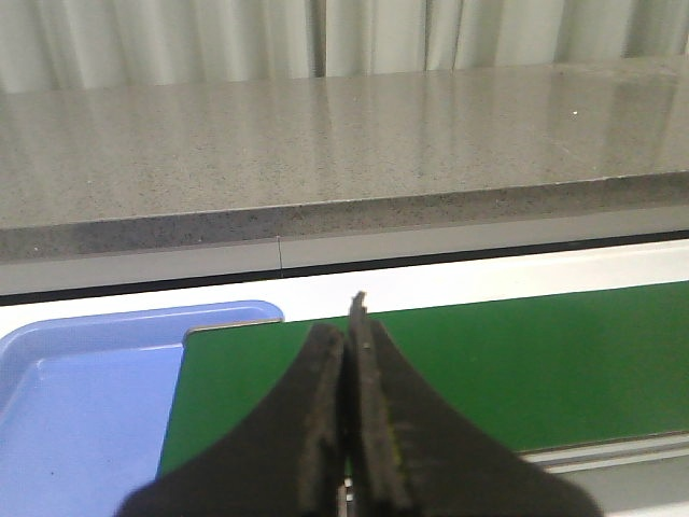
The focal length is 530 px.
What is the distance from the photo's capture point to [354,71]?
109.4cm

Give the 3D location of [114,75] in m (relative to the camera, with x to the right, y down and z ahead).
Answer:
(-0.459, -0.315, 1.058)

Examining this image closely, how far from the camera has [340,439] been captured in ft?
0.323

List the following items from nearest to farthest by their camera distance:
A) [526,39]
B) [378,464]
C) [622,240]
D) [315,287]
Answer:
[378,464]
[315,287]
[622,240]
[526,39]

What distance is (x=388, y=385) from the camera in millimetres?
86

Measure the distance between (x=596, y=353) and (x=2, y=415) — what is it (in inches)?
18.74

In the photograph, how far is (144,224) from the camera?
560mm

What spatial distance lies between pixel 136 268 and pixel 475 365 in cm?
39.2

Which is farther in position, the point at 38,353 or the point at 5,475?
the point at 38,353

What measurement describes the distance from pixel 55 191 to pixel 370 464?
64.8 cm

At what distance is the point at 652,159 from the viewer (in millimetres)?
648

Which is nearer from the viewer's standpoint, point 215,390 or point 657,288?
point 215,390

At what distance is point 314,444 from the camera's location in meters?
0.072

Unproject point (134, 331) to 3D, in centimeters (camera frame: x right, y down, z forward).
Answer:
(-20.2, 9.2, 50.6)

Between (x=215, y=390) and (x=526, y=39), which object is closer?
(x=215, y=390)

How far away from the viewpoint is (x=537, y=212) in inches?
24.43

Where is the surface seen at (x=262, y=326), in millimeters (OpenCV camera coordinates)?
(-68, 75, 430)

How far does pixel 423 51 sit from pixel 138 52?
0.566 meters

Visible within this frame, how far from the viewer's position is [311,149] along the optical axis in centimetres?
72.4

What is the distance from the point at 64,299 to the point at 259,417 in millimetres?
600

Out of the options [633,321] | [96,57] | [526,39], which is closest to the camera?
[633,321]

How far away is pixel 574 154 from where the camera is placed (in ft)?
2.222

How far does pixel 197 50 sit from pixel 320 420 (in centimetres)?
108.0
